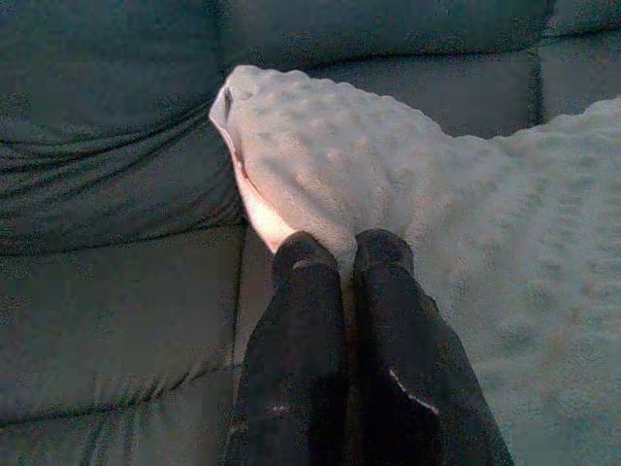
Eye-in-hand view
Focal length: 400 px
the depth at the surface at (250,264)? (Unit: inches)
about 22.2 inches

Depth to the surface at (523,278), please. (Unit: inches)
about 4.6 inches

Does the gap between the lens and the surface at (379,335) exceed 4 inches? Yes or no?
no

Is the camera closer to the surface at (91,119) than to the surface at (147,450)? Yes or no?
no

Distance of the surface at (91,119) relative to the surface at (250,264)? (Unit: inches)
about 11.6 inches

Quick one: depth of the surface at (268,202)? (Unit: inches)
about 4.4 inches

